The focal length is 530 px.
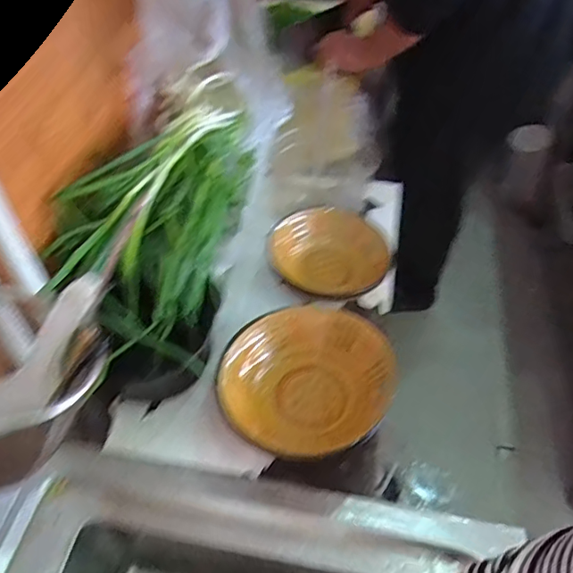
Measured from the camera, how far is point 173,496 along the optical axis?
598mm

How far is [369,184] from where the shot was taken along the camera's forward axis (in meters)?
0.888

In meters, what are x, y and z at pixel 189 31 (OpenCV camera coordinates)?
(-0.134, -0.354, 0.729)

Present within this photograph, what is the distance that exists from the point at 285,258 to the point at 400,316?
111.3 cm

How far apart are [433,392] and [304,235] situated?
3.203ft

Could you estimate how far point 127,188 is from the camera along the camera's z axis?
0.670m

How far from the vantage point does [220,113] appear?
0.788 meters

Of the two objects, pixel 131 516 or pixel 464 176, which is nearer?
pixel 131 516

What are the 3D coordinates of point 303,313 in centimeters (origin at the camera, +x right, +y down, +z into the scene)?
(2.2, 3.4, 65.2)

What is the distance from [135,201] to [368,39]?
2.372 ft

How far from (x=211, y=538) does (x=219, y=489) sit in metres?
0.051

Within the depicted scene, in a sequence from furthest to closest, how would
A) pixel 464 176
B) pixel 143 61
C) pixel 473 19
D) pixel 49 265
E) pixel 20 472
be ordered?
pixel 464 176
pixel 473 19
pixel 143 61
pixel 49 265
pixel 20 472

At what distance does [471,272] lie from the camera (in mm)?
1784

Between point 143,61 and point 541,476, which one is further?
point 541,476

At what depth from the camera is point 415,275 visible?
1.787 m

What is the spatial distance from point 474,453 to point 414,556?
2.982 feet

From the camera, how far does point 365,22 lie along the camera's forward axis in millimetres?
1112

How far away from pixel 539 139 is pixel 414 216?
1.413 feet

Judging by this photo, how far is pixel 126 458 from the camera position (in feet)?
2.020

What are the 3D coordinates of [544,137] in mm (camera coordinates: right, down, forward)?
(786, -455, 1598)

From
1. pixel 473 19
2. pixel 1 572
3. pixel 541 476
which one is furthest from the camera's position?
pixel 541 476

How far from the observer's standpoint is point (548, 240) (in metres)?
1.610
